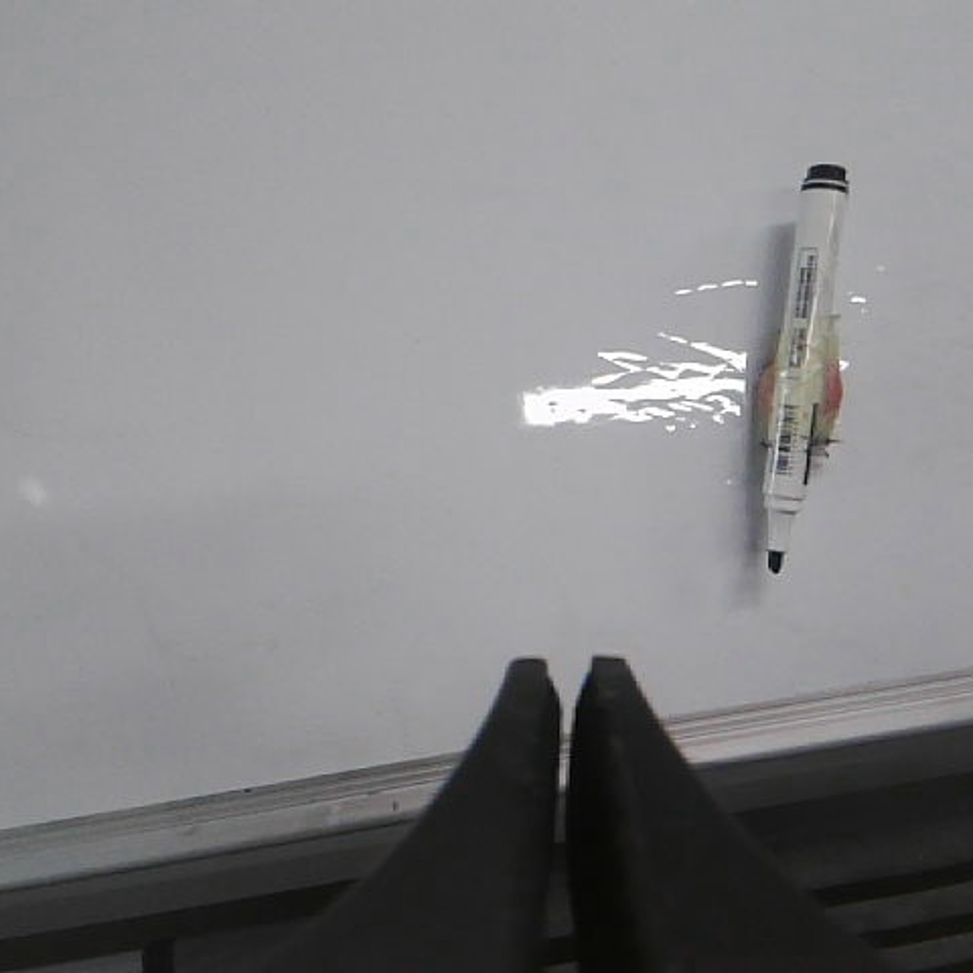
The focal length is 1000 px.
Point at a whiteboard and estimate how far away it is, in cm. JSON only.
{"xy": [347, 325], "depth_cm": 33.9}
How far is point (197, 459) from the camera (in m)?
0.333
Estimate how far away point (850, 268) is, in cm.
35.8
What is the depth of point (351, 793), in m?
0.338
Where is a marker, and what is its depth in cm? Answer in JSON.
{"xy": [824, 191], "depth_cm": 32.8}
